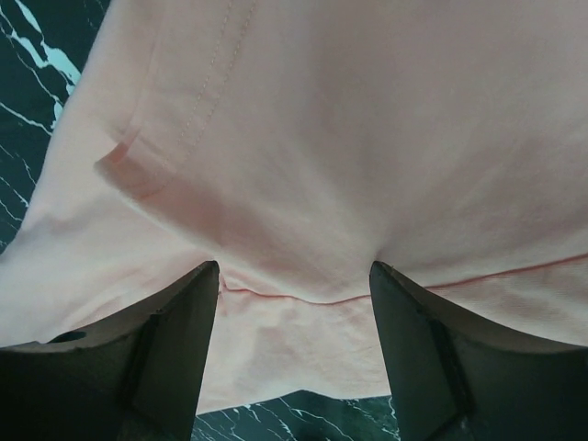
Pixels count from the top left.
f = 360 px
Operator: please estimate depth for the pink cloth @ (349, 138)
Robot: About 5.1 inches from the camera.
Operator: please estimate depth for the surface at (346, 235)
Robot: About 6.0 inches from the camera.
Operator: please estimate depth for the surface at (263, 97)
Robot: About 5.3 inches from the camera.
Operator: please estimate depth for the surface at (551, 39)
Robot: About 3.8 inches from the camera.
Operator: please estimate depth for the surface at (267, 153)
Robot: About 5.7 inches from the camera.
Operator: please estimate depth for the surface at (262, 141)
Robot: About 5.7 inches from the camera.
